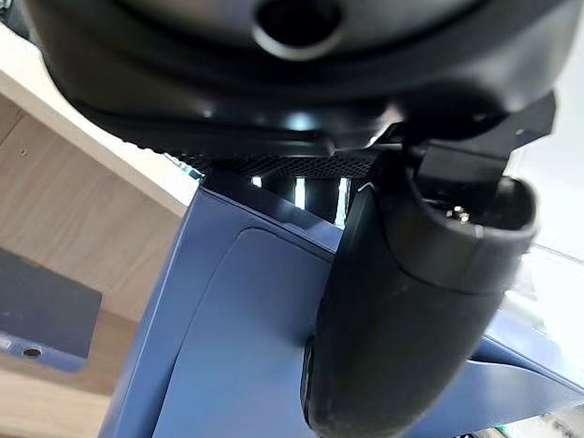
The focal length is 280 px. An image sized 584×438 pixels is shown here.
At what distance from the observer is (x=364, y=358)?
0.220ft

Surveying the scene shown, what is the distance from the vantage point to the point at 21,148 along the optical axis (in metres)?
0.478

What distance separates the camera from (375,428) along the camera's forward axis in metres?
0.073

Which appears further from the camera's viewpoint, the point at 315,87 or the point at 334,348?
the point at 334,348

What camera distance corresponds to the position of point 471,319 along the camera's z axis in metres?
0.059

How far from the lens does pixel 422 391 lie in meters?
0.067

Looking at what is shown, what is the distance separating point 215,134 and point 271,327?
0.068m

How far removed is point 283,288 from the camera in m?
0.093

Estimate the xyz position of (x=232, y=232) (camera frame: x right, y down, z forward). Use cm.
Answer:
(-1.8, 0.4, 8.5)

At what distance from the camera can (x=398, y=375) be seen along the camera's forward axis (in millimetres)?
65

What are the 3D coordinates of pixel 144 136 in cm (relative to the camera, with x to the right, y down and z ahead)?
(-3.1, -1.7, 6.3)

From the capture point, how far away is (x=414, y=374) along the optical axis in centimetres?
6.5

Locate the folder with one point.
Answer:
[217,350]

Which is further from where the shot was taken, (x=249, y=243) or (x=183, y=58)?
(x=249, y=243)

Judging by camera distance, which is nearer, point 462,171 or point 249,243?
point 462,171

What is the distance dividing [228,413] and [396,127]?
12.6 cm

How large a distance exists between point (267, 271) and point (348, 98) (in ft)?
0.188

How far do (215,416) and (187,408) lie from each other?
0.012 meters
